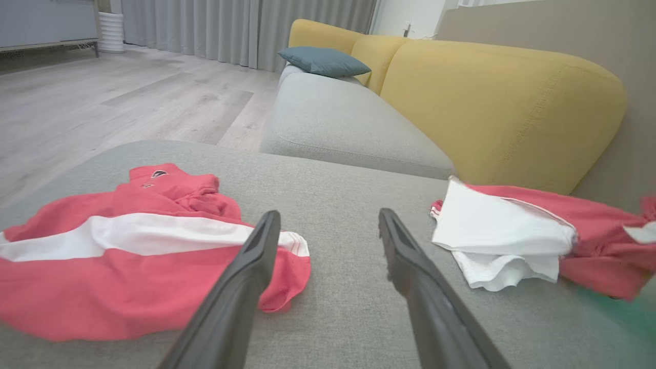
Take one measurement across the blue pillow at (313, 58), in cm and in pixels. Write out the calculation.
Actual size ≈ 64.6 cm
Edges: (279, 51), (370, 71)
Size in the image = √((370 − 279)² + (71 − 51)²) = 93 px
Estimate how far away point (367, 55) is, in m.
1.929
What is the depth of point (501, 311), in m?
0.238
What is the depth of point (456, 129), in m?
0.805
